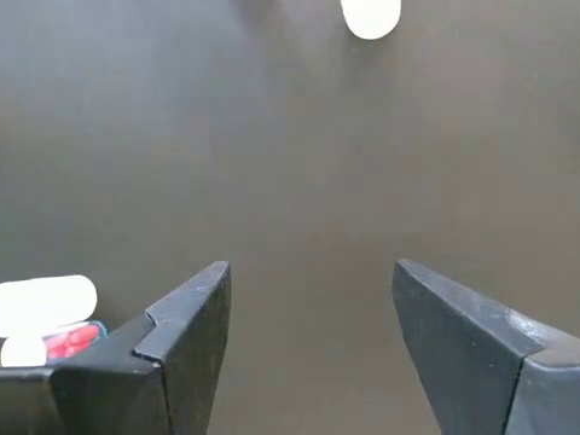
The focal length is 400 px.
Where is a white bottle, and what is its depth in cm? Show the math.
Pixel: (381, 19)
Edges: (346, 19), (398, 19)
Size in the image = 398 - 346 = 52 px
True size ≈ 3.2 cm
Depth = focal length × true size / size in the image = 400 × 3.2 / 52 = 24.6 cm
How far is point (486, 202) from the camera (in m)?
0.22
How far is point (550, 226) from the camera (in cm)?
21.1
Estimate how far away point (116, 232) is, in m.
0.29
